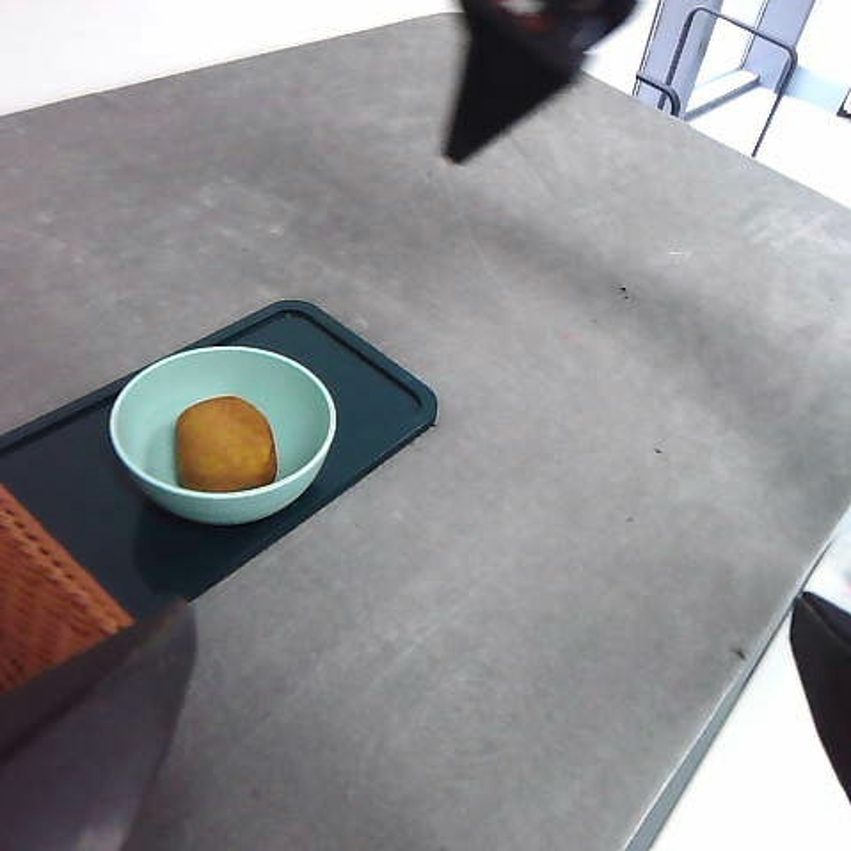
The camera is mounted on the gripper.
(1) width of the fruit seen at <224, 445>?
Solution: 5.6 cm or so.
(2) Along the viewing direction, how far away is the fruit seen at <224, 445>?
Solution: 46.2 cm.
